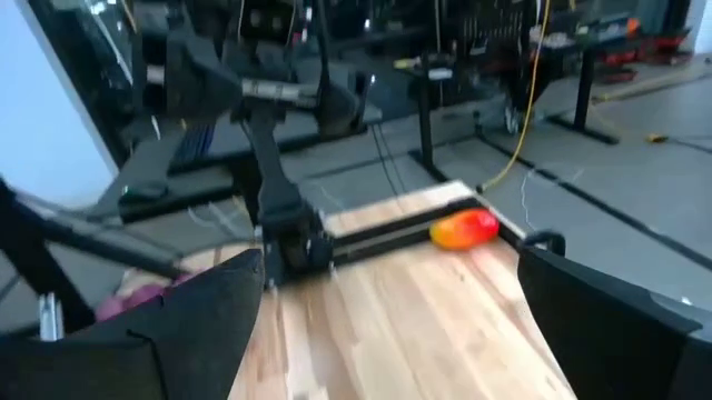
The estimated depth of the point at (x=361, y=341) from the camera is 51 centimetres.
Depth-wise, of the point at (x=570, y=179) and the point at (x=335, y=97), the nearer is the point at (x=335, y=97).
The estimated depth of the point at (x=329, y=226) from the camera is 77 centimetres.
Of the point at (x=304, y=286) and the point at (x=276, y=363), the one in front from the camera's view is the point at (x=276, y=363).
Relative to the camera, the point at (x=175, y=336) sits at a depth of 6 centimetres.
